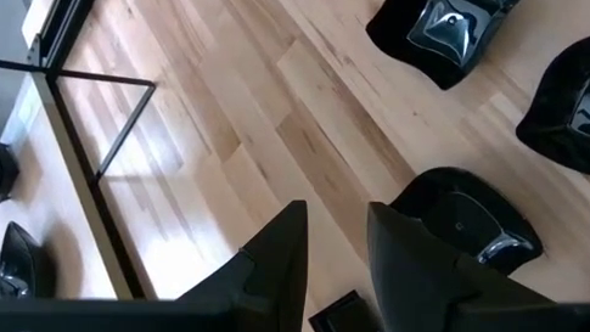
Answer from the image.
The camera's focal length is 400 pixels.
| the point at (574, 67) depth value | 9.3 in |
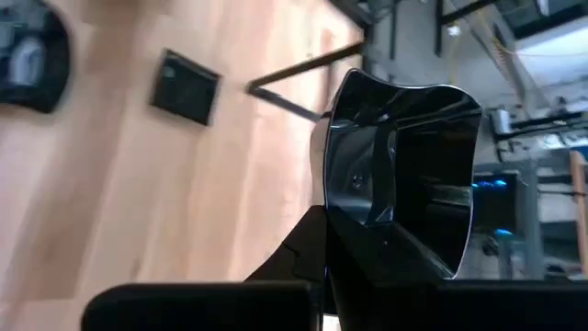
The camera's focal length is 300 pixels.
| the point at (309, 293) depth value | 1.3 in |
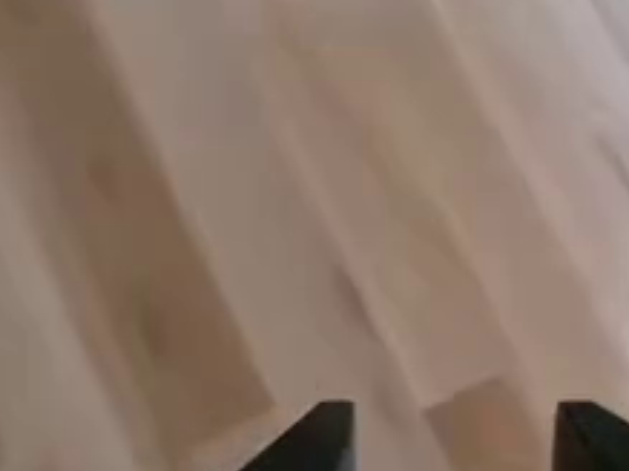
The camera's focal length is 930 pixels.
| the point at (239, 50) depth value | 12.7 in |
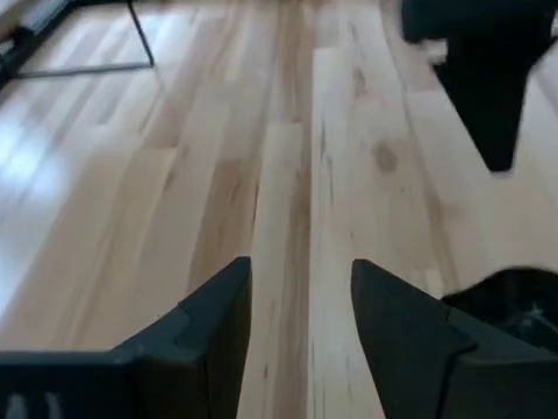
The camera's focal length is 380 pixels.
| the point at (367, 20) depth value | 19.7 in |
